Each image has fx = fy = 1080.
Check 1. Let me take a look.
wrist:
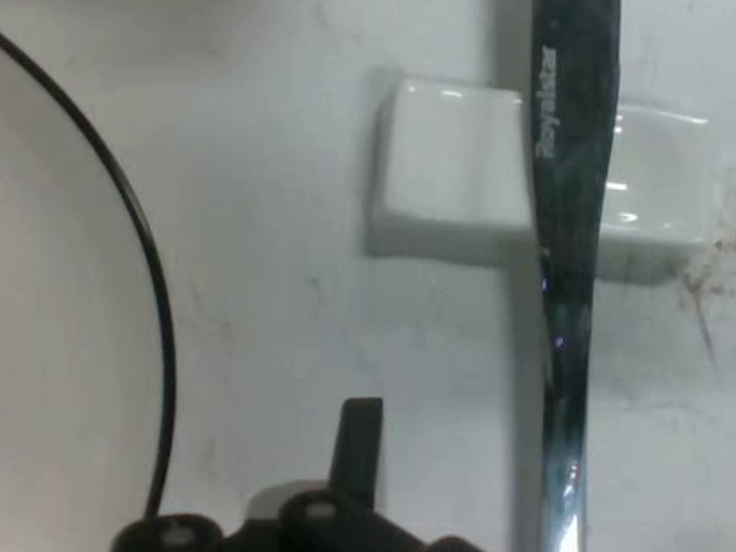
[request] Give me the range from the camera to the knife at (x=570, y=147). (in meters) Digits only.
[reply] 0.221
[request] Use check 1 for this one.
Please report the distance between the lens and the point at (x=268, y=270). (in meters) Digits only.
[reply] 0.236
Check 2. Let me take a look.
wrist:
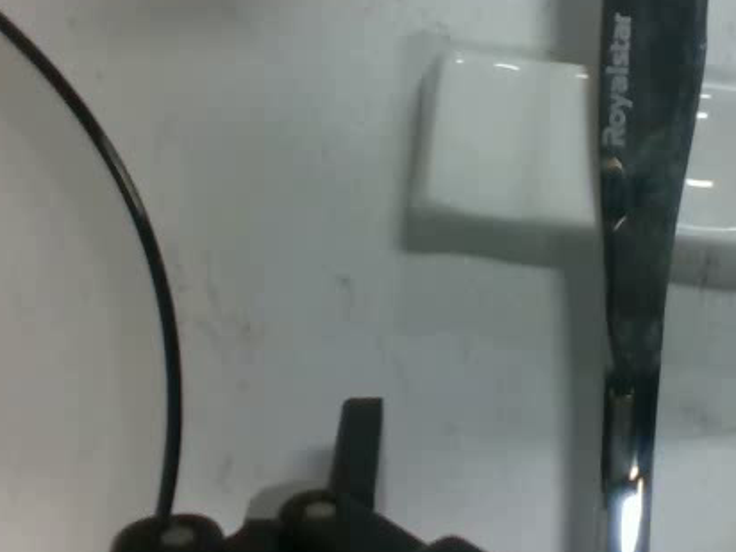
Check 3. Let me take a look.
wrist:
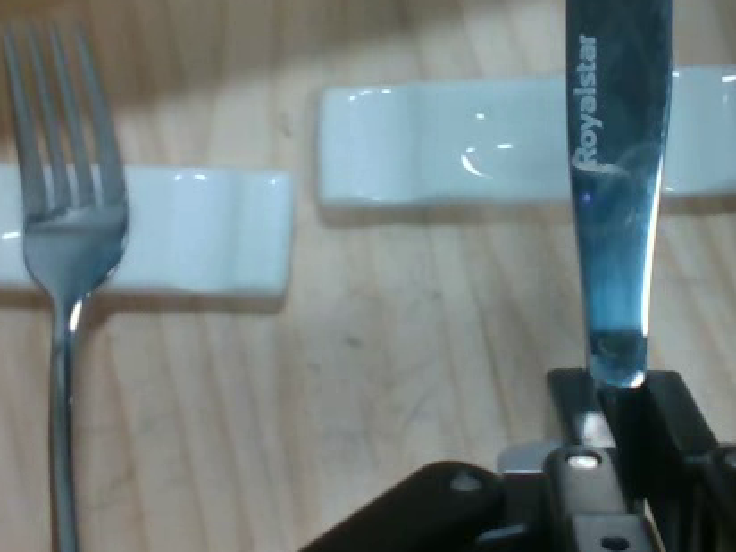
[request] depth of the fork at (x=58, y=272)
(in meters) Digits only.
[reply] 0.290
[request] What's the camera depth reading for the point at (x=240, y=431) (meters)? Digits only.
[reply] 0.289
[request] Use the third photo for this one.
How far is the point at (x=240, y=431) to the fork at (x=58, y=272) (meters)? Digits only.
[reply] 0.063
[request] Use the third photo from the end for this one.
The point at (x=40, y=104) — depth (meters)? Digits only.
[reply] 0.220
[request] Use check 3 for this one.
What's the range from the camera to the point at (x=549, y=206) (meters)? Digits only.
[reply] 0.283
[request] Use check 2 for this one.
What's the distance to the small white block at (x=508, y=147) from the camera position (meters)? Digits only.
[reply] 0.192
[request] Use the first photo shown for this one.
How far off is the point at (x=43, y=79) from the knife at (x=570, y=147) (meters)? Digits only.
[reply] 0.104
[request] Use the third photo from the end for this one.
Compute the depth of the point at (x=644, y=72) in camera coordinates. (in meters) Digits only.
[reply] 0.242
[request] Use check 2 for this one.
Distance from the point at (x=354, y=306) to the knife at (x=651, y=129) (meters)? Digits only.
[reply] 0.064
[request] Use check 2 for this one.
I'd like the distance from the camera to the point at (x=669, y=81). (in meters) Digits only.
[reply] 0.186
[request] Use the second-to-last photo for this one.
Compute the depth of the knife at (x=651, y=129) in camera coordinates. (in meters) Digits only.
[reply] 0.187
